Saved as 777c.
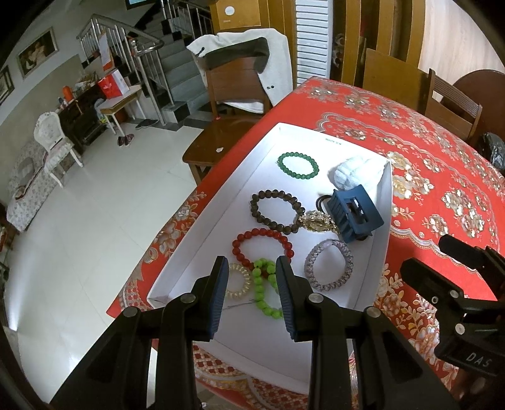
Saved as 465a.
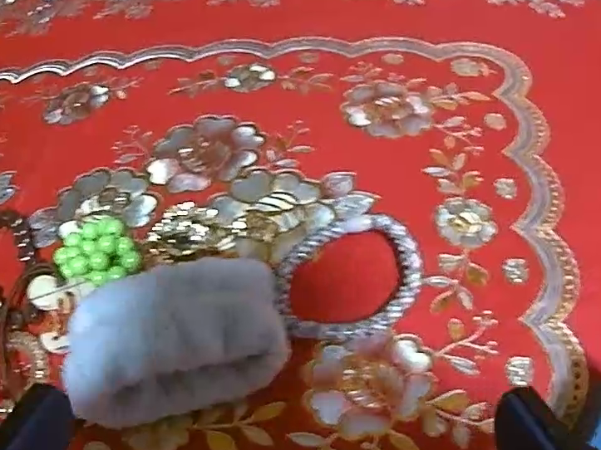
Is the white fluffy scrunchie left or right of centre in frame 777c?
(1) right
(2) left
1
